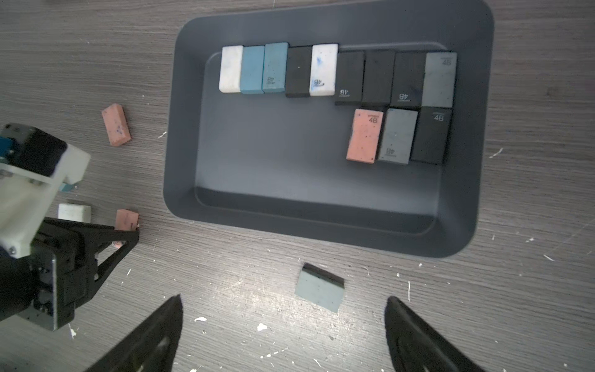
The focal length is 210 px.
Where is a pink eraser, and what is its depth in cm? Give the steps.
Position in the image: (366, 118)
Opposite edges: (360, 161), (369, 110)
Apparent span = √((369 - 360)² + (161 - 110)²) = 52 px
Actual span ≈ 4.5 cm
Distance = focal length × actual span / apparent span = 210 × 4.5 / 52 = 18.2 cm
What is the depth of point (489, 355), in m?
0.18
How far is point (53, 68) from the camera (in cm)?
31.4
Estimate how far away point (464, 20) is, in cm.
16.0
